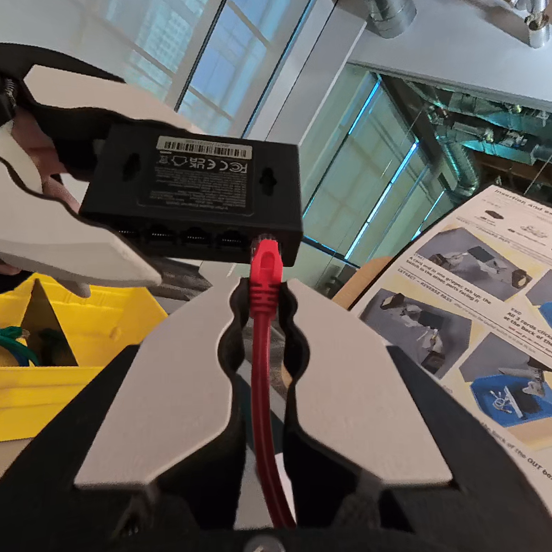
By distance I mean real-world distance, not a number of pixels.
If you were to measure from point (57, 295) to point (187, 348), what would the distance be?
498 mm

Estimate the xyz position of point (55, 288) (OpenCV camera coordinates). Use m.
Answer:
(-0.301, 0.020, 0.498)

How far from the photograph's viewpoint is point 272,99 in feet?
11.543

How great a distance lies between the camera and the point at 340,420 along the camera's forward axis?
0.240 feet

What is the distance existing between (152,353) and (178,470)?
3.4cm

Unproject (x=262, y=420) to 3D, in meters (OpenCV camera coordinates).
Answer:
(-0.004, 0.047, 0.116)

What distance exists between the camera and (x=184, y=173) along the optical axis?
0.500 feet

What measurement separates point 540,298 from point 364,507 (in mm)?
471

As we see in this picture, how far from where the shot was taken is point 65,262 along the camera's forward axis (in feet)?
0.418

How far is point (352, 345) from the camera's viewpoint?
95 millimetres

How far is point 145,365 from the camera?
87mm

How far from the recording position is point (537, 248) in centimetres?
48.0

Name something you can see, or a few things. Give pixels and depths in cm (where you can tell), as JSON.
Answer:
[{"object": "red ethernet cord", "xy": [265, 385]}, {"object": "printed instruction sheet", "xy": [520, 314], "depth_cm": 42.3}, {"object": "switch", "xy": [196, 190], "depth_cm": 14.8}, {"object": "red plug", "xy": [265, 256], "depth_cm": 13.9}]

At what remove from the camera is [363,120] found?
465.9 centimetres
